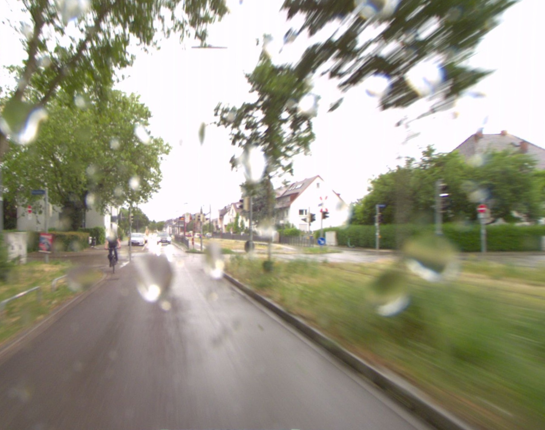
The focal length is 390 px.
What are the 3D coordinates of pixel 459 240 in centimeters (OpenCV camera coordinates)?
(1238, 198, 3239)

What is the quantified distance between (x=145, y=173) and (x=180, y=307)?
79.5 feet

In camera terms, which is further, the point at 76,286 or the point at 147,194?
the point at 147,194

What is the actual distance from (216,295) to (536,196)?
30.9m

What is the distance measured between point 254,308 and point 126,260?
50.1ft

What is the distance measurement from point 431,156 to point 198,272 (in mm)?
26766

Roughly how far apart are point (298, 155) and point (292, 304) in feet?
18.2

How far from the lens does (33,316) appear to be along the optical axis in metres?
6.55

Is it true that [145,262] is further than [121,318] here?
Yes

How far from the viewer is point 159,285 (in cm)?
1177

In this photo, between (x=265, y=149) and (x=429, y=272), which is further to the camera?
(x=429, y=272)

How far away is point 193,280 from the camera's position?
41.7 ft

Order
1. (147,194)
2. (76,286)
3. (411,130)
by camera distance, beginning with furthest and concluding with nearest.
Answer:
(147,194) > (76,286) > (411,130)

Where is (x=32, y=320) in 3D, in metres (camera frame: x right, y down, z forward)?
(-4.50, 1.98, 6.29)

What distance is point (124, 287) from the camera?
1153cm

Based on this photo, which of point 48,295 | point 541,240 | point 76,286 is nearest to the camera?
point 48,295

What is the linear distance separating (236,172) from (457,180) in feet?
82.8

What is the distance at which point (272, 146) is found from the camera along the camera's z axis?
468 inches

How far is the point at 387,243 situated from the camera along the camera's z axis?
122ft

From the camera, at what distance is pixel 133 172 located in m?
26.8

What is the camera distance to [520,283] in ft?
45.4

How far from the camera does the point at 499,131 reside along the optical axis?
174ft

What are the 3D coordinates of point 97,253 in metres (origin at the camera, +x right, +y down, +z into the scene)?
(-12.84, 2.80, 25.99)
